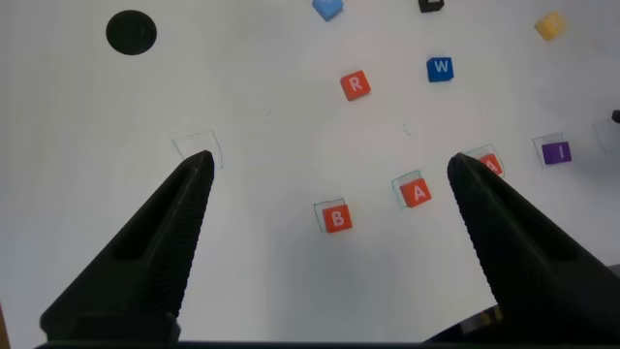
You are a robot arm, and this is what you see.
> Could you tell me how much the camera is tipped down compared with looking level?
78°.
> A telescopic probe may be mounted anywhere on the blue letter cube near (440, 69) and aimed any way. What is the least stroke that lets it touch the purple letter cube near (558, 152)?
6.7 inches.
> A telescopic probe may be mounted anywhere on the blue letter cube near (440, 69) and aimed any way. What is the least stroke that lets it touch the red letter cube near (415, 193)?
5.4 inches.
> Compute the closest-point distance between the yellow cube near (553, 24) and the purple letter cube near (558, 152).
6.3 inches.
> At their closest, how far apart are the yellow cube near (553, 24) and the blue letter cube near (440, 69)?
6.6 inches.
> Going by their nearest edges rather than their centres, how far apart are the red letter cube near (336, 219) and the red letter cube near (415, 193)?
3.1 inches.
